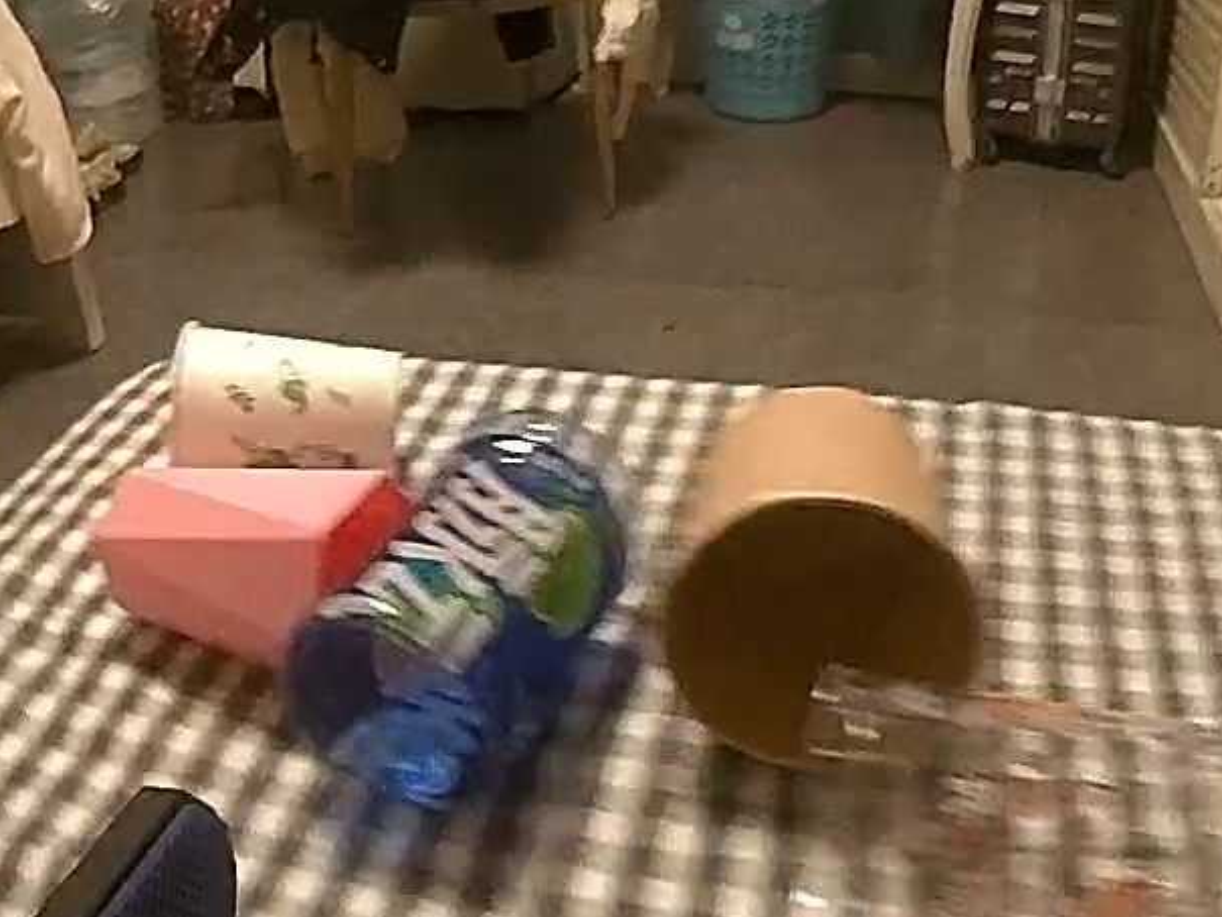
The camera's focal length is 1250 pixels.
If this photo were rotated 90 degrees counterclockwise, would the brown paper cup be above or below the bottle @ <437, 661>?
above

If one person said the bottle @ <437, 661> is left of the brown paper cup and another said the brown paper cup is left of the bottle @ <437, 661>, which claim would be right, the second claim or the first claim?
the first claim

